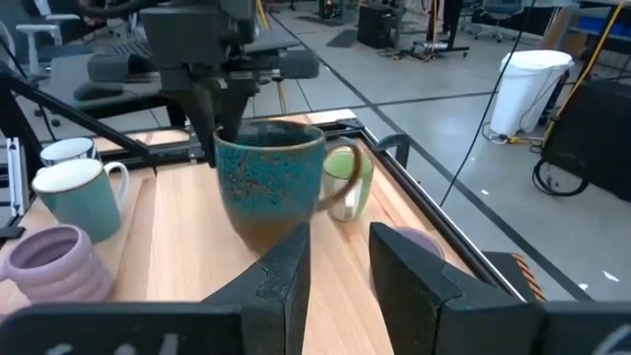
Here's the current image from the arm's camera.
Seen from the camera, would moving rightward make the gripper's sideways miss of the blue mug @ [270, 161] worse? yes
Measuring the gap starting at the blue mug @ [270, 161] and ending at the gripper, which direction would the ruler point, from the camera's view, right or left? right
If y grows downward from the top of the photo, does the lilac mug @ [55, 269] have a smaller y than the blue mug @ [270, 161]? no
